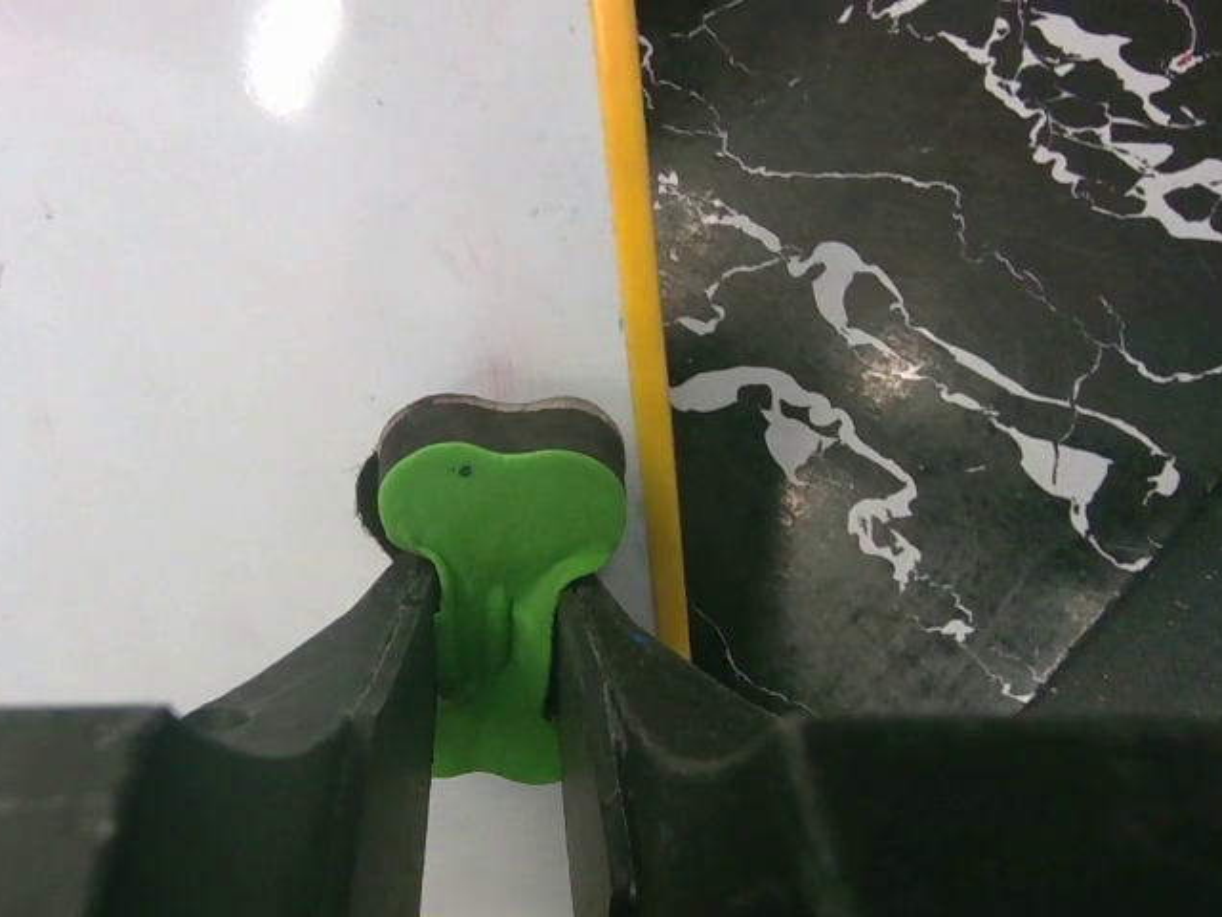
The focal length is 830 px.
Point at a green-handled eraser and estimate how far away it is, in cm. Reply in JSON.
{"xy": [501, 501], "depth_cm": 11.7}
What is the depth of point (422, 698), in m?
0.114
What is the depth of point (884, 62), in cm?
23.7
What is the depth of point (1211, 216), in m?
0.196
